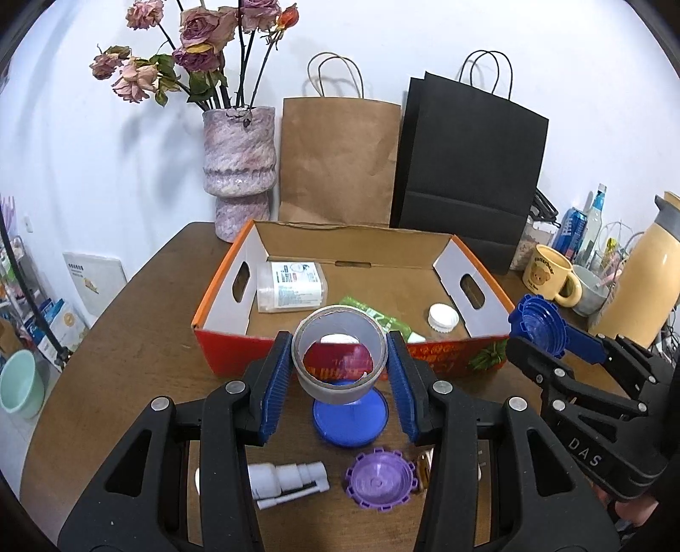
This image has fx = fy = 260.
Length of the straight line joining the surface at (437, 92) and the surface at (340, 104)? I need it in inches. Leave out the unit.
6.2
How far off is the surface at (340, 104) from whoever took this picture? I need it in inches. Leave out the unit.
14.5
Compute the norm of the vector from the surface at (364, 425) to the surface at (398, 188). I need it in inches. Leave out the unit.
14.4
